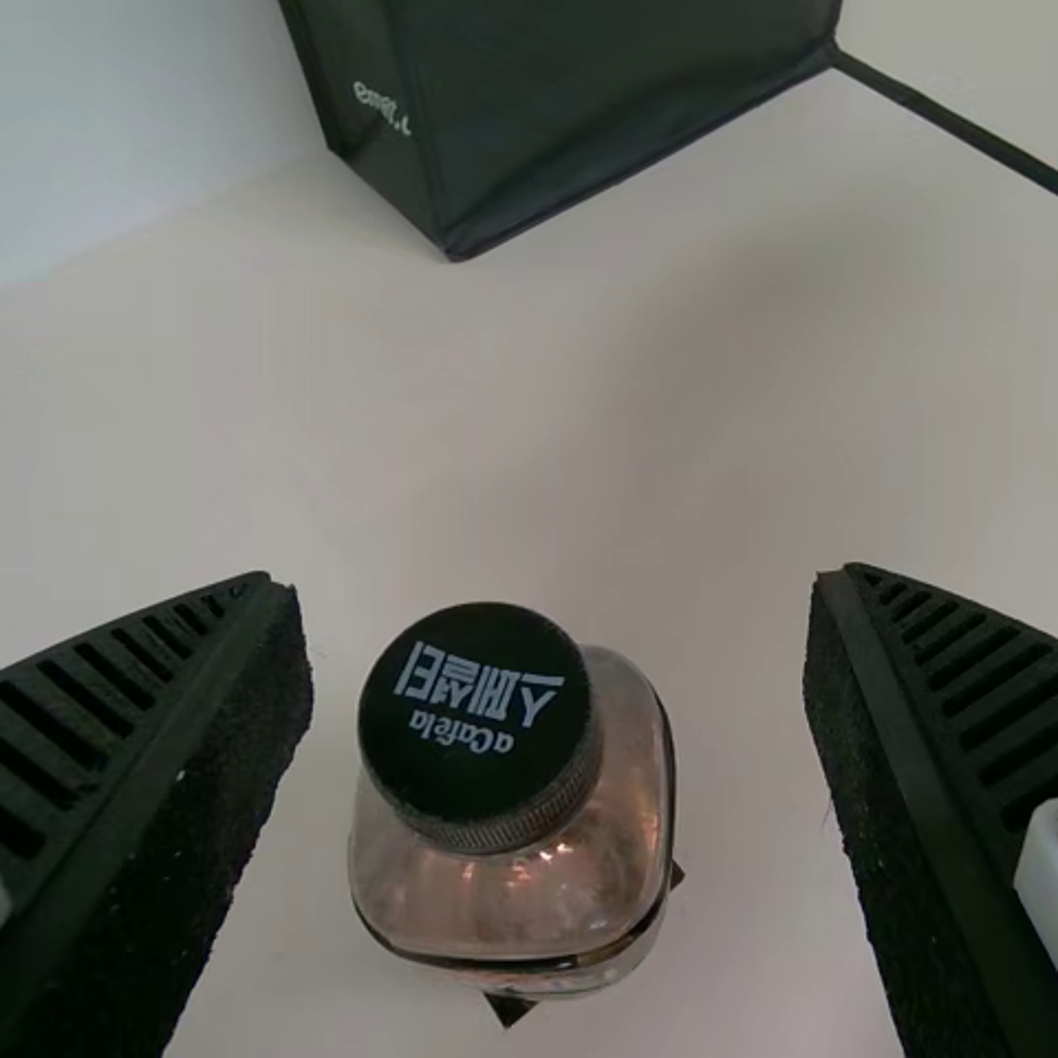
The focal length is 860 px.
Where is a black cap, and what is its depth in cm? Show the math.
Location: (479, 732)
Opposite edges: (479, 605), (479, 851)
Size in the image = 851 - 605 = 246 px
True size ≈ 4.0 cm
Depth = focal length * true size / size in the image = 860 * 4.0 / 246 = 14.0 cm
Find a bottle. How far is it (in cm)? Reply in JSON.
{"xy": [514, 799], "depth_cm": 13.2}
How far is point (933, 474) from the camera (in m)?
0.366
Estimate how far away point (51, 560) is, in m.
0.353
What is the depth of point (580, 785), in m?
0.142
